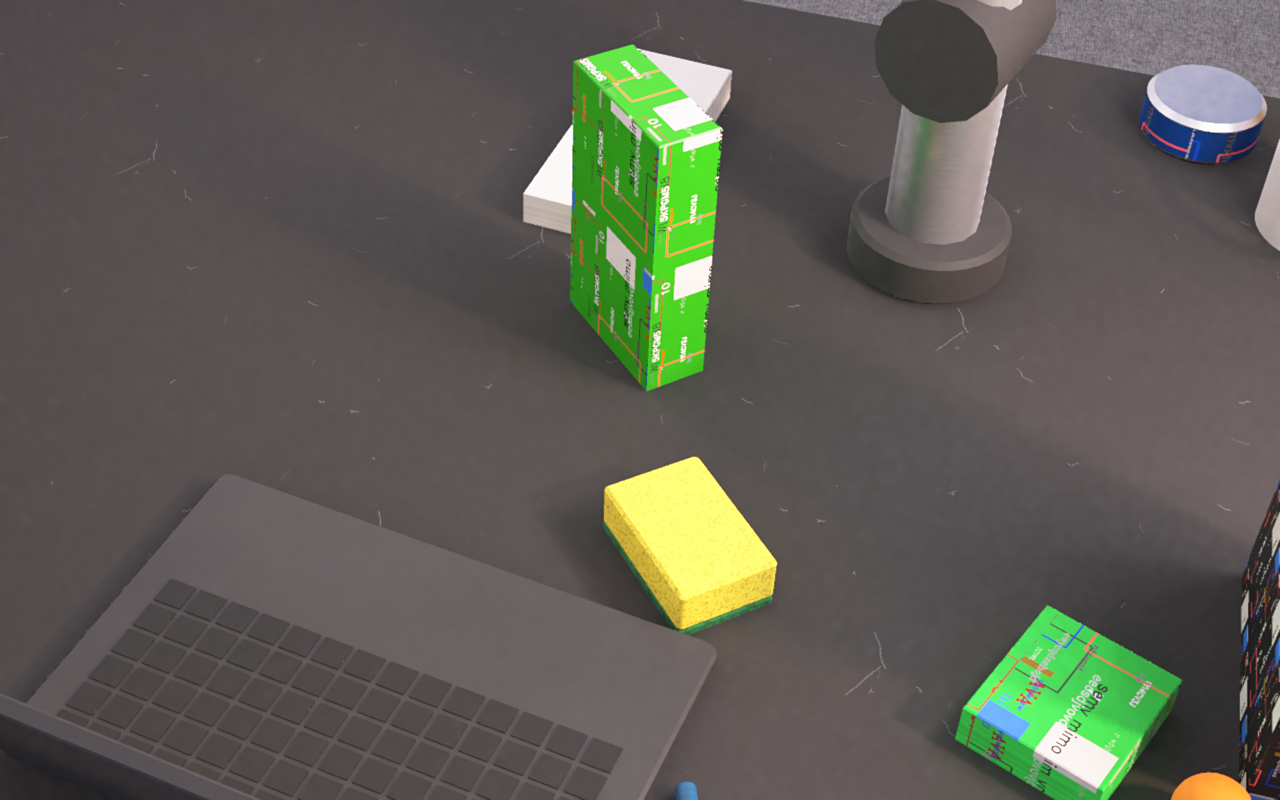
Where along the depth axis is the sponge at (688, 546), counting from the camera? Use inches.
~38.2 inches
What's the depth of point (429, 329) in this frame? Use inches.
~45.0 inches
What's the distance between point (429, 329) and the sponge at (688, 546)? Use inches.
~10.4 inches
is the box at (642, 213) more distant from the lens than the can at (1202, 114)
no
